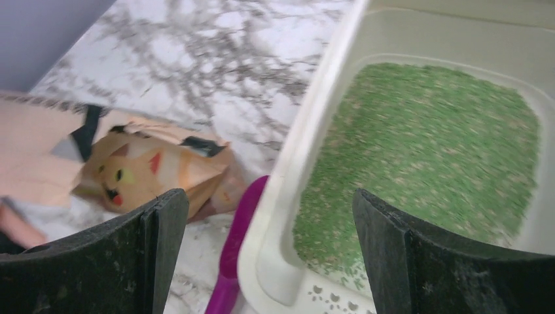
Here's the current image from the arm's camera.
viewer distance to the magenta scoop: 30.3 cm
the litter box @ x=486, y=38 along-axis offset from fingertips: 22.4 cm
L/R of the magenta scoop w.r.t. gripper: left
